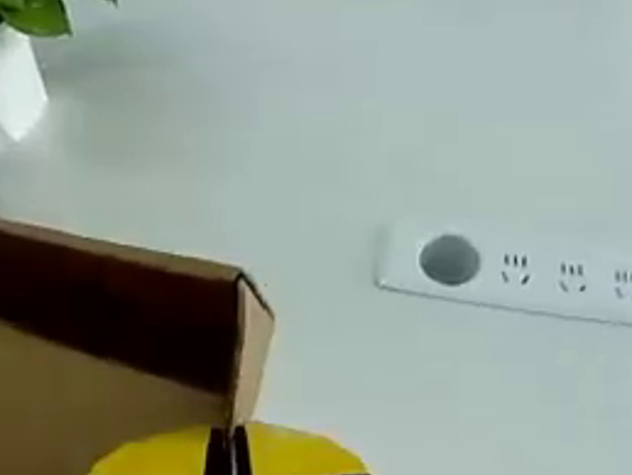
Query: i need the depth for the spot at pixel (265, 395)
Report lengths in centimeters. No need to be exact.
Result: The spot at pixel (265, 395) sits about 28 cm away.
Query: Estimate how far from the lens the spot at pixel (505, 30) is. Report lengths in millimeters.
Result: Around 544 mm.
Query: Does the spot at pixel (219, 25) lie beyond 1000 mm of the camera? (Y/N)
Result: N
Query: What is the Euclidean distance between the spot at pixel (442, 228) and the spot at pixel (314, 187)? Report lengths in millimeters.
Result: Somewhere around 102 mm.
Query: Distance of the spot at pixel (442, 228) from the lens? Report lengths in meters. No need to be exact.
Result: About 0.36 m.
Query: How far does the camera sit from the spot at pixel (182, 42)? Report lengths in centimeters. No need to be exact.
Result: It's 57 cm away.
